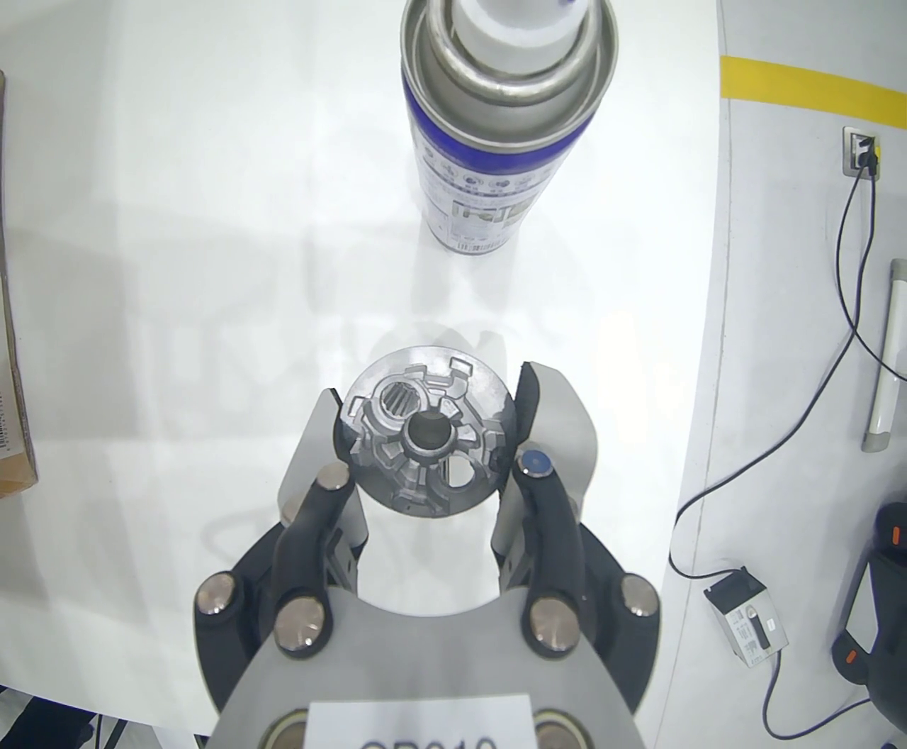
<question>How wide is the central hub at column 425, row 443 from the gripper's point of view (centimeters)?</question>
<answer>1.2 centimeters.</answer>
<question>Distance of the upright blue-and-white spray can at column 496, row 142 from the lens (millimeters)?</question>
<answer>68 millimeters.</answer>
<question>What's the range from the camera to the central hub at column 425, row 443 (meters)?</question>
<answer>0.101 meters.</answer>
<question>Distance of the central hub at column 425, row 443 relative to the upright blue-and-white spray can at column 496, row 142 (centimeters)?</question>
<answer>7.7 centimeters.</answer>
